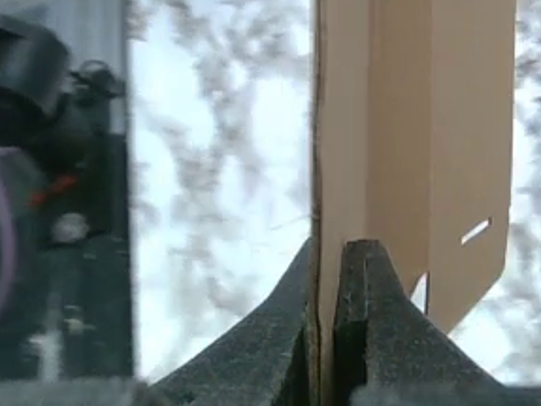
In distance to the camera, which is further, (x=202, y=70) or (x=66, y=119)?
(x=202, y=70)

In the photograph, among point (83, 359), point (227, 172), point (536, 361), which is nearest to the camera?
point (536, 361)

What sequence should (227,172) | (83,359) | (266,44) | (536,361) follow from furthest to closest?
(266,44) → (227,172) → (83,359) → (536,361)

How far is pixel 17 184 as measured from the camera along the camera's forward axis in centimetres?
74.1

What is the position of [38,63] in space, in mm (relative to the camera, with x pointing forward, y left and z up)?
(625, 185, 114)

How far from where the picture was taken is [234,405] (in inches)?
2.89

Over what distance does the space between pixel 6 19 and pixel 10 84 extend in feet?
0.201

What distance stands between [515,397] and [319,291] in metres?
0.078

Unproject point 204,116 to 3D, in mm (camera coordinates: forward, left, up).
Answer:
(706, 60, 82)

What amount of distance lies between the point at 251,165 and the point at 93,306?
0.173 m

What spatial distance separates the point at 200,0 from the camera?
0.797m

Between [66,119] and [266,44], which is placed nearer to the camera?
[66,119]

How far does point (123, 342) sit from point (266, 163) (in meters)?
0.185

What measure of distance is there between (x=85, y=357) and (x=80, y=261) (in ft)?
0.292

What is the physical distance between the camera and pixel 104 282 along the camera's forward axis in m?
0.646

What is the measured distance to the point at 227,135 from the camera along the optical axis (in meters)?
0.683

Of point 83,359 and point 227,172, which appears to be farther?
point 227,172

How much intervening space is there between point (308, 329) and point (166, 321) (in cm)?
51.8

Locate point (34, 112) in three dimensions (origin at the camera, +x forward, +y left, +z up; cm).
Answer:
(62.8, 18.9, 7.4)

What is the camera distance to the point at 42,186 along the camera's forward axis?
0.717 meters

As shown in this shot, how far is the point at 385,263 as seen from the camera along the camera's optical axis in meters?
0.127

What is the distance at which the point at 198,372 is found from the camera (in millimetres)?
84

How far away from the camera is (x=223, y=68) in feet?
2.394
